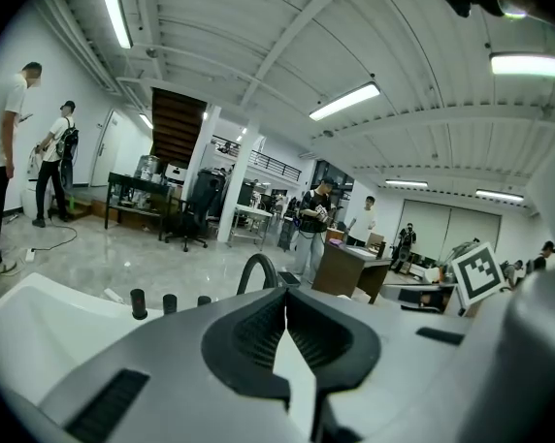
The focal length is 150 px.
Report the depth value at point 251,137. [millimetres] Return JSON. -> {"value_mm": 2732}
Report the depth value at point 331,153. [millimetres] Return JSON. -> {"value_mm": 3747}
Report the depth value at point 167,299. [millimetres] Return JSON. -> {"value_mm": 350}
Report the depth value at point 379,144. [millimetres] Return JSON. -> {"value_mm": 2578}
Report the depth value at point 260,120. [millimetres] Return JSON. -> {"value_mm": 2725}
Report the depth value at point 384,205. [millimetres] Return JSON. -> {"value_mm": 4783}
